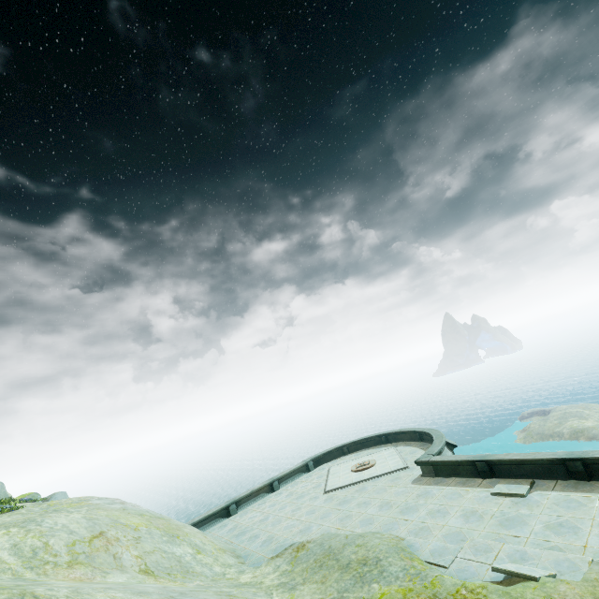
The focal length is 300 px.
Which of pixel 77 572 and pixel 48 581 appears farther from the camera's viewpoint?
pixel 77 572

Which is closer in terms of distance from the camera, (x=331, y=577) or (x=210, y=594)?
(x=210, y=594)

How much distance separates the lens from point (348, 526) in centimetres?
1424

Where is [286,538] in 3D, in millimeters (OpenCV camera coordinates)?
(-636, 12039, 15078)

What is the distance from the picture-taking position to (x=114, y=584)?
348 inches

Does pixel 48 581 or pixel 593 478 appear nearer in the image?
pixel 48 581

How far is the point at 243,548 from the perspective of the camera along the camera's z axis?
611 inches

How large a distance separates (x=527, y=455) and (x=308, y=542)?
34.5 ft

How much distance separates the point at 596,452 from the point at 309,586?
11970 mm

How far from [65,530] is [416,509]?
565 inches

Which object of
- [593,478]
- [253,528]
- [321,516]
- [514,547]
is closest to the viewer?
[514,547]

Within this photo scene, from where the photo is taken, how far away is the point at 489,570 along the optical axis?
8.74 m

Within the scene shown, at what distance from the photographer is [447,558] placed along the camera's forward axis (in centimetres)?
971

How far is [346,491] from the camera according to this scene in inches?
731

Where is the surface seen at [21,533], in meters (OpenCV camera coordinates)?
(-9.70, 8.14, 10.44)

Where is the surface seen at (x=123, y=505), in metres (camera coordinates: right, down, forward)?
(-9.32, 10.91, 15.83)

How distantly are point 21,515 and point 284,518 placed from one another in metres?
12.6

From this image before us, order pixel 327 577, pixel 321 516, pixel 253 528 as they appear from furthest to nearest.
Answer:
pixel 253 528 > pixel 321 516 > pixel 327 577

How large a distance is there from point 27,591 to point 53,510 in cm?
1039

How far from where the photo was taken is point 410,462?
19922 mm

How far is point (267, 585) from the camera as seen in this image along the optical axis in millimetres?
10664

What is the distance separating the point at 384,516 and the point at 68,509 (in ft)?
49.0

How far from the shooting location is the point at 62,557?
1008 centimetres
